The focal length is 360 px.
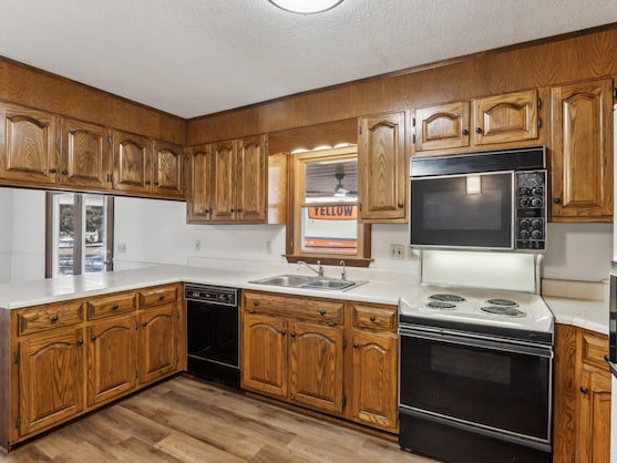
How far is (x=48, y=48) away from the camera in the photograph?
7.38ft

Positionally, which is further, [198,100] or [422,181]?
[198,100]

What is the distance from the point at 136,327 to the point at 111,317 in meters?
0.24

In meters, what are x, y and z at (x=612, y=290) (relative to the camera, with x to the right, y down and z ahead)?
(1.10, 0.21, 1.29)

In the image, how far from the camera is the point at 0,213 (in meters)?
6.05

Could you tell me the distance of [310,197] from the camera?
3.33 metres

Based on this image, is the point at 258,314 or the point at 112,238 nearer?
the point at 258,314

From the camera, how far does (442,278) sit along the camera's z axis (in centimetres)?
256

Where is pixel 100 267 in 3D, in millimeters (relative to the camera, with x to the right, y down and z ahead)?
(-3006, 520, 5308)

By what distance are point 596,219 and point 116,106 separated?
352 cm

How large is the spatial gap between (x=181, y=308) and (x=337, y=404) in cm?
158

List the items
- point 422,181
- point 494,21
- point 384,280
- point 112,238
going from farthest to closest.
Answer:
point 112,238
point 384,280
point 422,181
point 494,21

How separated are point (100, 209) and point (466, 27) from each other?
5.05m

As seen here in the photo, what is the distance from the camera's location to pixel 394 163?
2.52m

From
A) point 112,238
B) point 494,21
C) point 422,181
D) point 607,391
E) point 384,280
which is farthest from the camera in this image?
point 112,238

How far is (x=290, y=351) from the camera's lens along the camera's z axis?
2562mm

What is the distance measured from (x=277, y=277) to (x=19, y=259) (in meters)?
5.35

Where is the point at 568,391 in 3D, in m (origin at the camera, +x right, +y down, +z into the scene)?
(1.28, 0.78, 1.75)

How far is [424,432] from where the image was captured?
2051mm

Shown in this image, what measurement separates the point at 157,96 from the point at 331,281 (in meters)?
2.13

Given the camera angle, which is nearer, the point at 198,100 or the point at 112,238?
the point at 198,100

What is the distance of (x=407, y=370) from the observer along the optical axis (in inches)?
82.3

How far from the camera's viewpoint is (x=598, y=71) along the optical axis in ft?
6.44
